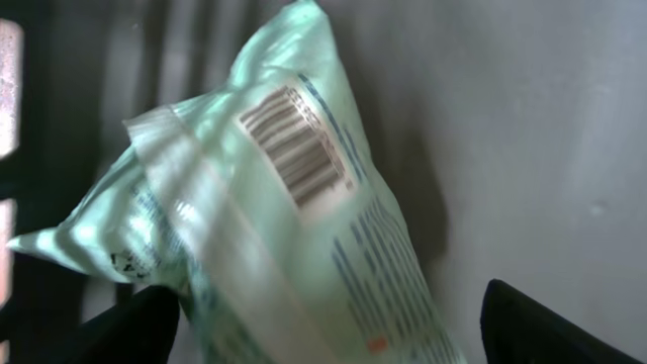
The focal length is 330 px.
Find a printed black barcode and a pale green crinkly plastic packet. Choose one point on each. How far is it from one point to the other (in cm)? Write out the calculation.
Printed black barcode: at (279, 122), depth ≈ 8.2 cm
Pale green crinkly plastic packet: at (239, 212), depth ≈ 7.8 cm
Gap across the image ≈ 2.4 cm
Depth gap = 8.2 - 7.8 = 0.4 cm
Distance = √(gap across the image² + depth gap²) = √(2.4² + 0.4²) = 2.4 cm
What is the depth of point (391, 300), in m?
0.090
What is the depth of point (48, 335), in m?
0.126
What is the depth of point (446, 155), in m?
0.133
